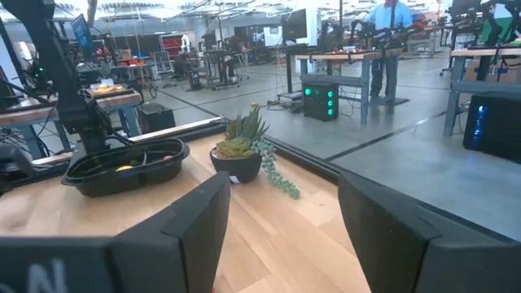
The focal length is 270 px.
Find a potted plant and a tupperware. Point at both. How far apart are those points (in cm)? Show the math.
Potted plant: at (240, 155), depth: about 48.1 cm
Tupperware: at (126, 170), depth: about 49.6 cm
Difference across the image: about 21.8 cm
Depth difference = 49.6 - 48.1 = 1.5 cm
Total distance = sqrt(difference across the image^2 + depth difference^2) = sqrt(21.8^2 + 1.5^2) = 21.9 cm
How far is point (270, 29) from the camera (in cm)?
446.3
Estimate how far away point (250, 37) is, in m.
4.499
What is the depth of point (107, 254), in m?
0.035
